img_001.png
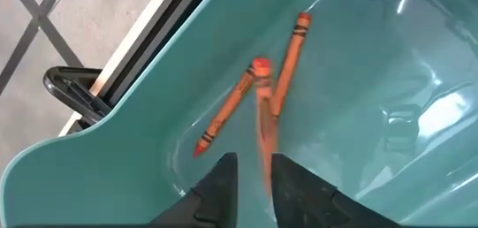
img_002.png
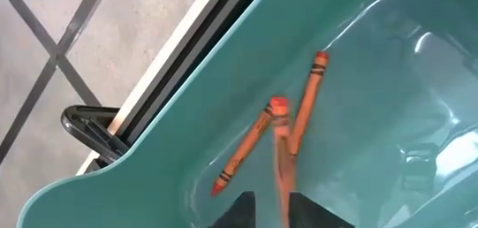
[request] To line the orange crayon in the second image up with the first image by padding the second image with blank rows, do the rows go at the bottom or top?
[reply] Bottom
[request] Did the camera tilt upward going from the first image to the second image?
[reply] Yes
